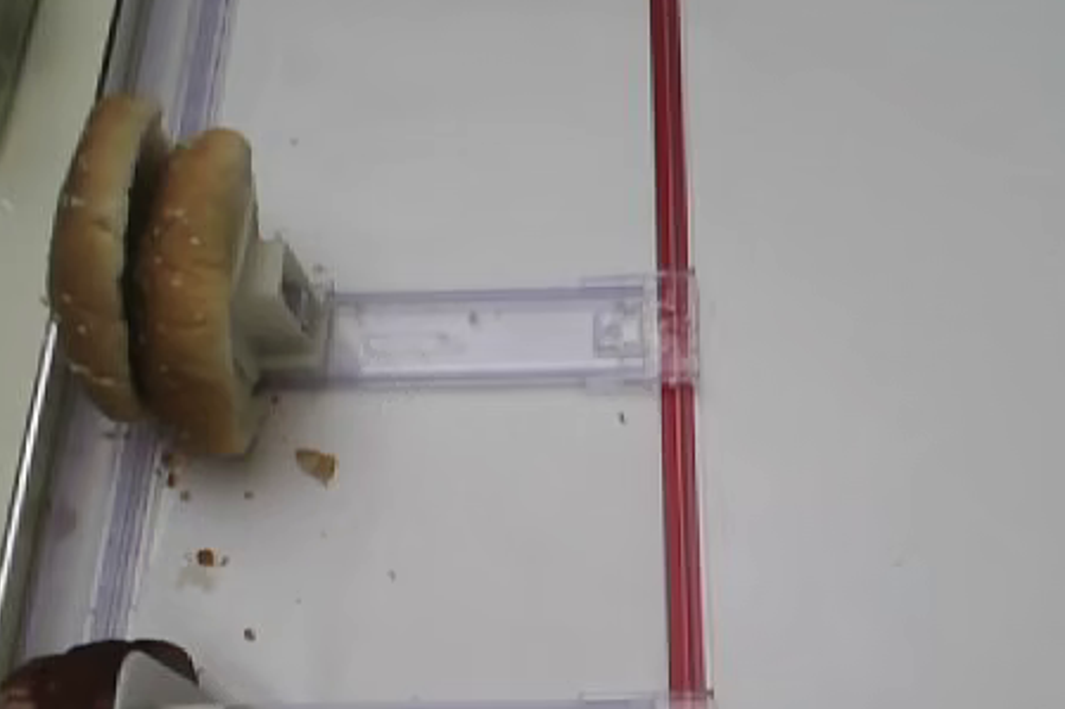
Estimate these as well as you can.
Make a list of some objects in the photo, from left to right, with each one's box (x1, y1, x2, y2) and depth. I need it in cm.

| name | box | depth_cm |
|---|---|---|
| sesame burger bun | [47, 95, 171, 422] | 28.3 |
| sesame burger bun | [138, 130, 263, 455] | 29.6 |
| white plastic clip | [232, 237, 327, 372] | 32.8 |
| clear plastic rail | [266, 273, 697, 389] | 36.2 |

